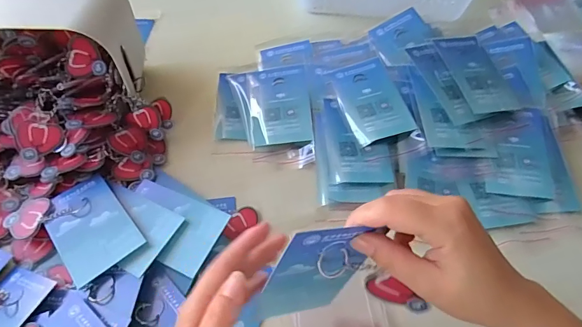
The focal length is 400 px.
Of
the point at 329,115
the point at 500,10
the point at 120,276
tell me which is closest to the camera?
the point at 120,276

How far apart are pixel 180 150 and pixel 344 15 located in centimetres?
42.3

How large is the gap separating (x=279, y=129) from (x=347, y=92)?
11.0 centimetres

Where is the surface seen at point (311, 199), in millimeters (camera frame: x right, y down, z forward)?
(26, 45, 500)

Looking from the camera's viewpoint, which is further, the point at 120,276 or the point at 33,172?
the point at 33,172

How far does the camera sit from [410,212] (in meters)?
0.250

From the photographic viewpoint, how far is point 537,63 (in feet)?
1.913

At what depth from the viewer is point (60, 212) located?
47.1 centimetres

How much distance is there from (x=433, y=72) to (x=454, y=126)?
87 millimetres

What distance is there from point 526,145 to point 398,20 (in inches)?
10.33

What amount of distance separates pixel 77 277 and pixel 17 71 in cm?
29.2

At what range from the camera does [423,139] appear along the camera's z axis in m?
0.518

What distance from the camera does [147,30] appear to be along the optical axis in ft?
2.400

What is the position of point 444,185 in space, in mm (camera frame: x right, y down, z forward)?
(193, 28, 500)

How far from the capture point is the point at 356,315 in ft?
1.353

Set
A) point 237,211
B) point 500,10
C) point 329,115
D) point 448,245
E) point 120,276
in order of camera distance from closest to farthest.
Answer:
point 448,245, point 120,276, point 237,211, point 329,115, point 500,10

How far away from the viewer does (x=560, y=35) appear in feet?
2.301

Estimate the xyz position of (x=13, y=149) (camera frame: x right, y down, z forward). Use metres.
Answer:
(-0.356, -0.018, 0.509)

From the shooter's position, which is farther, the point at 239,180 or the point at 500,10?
the point at 500,10

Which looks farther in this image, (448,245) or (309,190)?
(309,190)

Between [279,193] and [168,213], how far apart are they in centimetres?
13.9

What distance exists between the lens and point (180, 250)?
0.444 metres

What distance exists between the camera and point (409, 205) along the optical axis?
0.825 feet
